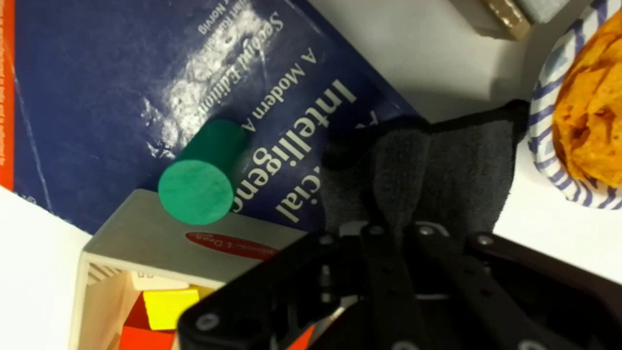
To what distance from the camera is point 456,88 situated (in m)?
0.231

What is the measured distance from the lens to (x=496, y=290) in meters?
0.089

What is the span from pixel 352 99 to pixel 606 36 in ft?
0.540

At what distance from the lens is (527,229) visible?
0.282 metres

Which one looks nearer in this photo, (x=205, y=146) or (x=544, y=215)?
(x=205, y=146)

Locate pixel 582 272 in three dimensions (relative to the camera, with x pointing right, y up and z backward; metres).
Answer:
(0.078, -0.028, -0.104)

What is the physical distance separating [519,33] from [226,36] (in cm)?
14.7

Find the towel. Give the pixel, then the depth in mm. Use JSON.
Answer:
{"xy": [461, 180], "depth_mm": 164}

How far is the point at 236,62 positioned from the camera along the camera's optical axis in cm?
18.2

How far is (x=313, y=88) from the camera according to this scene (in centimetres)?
18.9

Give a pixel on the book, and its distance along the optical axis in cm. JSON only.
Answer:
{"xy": [97, 97], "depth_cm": 18.5}

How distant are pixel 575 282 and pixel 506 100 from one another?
168 mm

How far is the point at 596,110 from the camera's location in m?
0.231

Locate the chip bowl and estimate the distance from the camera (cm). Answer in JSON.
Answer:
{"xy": [541, 131], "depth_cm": 21.2}

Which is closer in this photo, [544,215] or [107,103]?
[107,103]

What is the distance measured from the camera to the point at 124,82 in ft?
0.599

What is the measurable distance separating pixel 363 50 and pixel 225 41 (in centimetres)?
8.6

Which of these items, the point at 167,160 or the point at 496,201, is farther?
the point at 167,160

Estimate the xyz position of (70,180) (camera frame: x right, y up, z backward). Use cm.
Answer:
(-14.0, -0.2, -20.5)

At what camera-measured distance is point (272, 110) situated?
19.3 centimetres
